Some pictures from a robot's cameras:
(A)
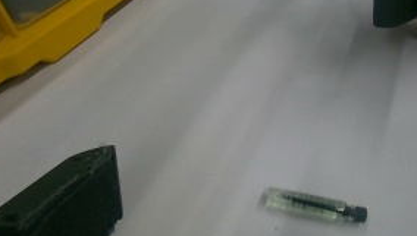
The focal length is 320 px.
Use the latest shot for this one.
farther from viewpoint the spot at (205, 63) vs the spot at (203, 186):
spot at (205, 63)
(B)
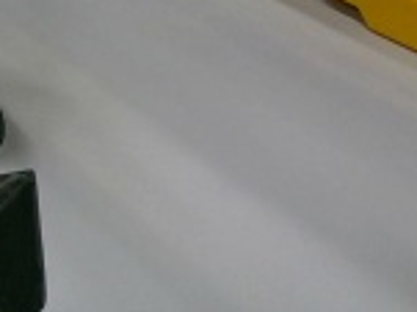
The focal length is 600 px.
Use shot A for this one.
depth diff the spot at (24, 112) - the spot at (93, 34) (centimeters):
-5.3
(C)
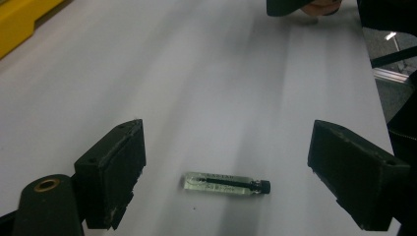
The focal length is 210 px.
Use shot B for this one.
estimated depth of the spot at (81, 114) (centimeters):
22.4
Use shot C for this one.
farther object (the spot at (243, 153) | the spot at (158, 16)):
spot at (158, 16)
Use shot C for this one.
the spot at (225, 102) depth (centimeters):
17.4
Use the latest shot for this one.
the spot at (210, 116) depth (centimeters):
16.5
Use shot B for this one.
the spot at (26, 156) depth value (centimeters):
20.8
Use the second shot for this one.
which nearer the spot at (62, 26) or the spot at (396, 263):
spot at (396, 263)
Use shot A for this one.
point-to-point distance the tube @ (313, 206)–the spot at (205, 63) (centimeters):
13.3
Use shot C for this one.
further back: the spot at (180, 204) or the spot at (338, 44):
spot at (338, 44)
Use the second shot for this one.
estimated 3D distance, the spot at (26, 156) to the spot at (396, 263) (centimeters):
12.5
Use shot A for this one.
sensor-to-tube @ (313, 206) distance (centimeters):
16.0
